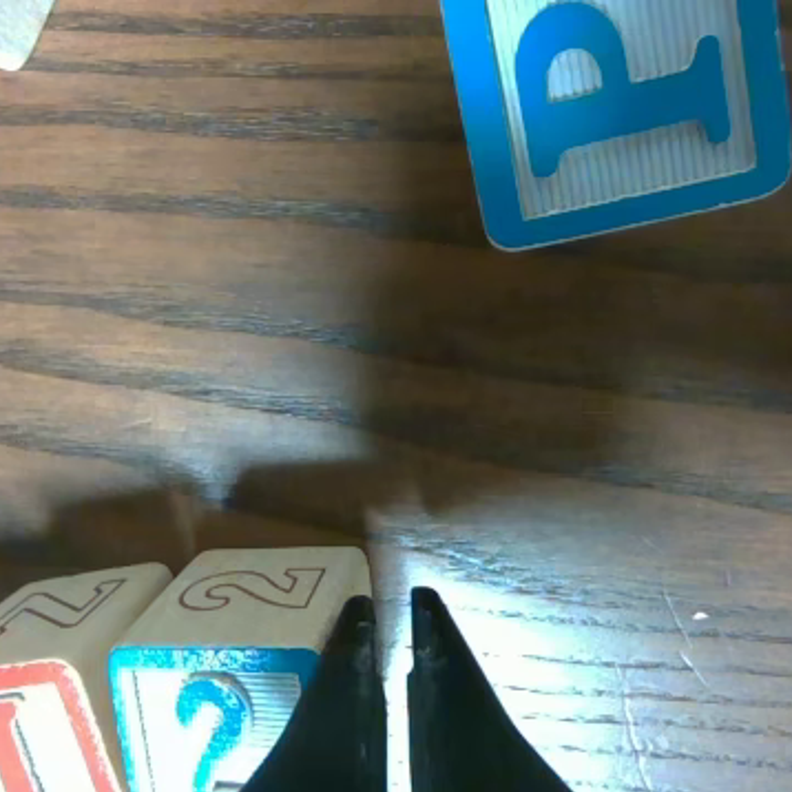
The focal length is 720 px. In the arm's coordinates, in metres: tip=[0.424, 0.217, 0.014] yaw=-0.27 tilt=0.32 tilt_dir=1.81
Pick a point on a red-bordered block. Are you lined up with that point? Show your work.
Red-bordered block: pixel (3, 726)
Where the gripper would land: (393, 590)
Gap right in the picture ≈ -0.050 m
Gap up in the picture ≈ -0.011 m
Picture right, in the arm's axes = (cos(yaw), sin(yaw)) = (cos(-0.27), sin(-0.27)) = (0.964, -0.267)
Picture up, in the arm's axes = (-sin(yaw), cos(yaw)) = (0.267, 0.964)
Move = gap right × picture right + gap up × picture up = -0.050 × (0.964, -0.267) + (-0.011) × (0.267, 0.964) = (-0.051, 0.003) m
Target = tip + move = (0.424, 0.217) + (-0.051, 0.003) = (0.373, 0.220) m
Length of the move = √((-0.051)² + 0.003²) = 0.051 m
Lined up (within 0.02 m)? 0.051 ≥ 0.02, so no
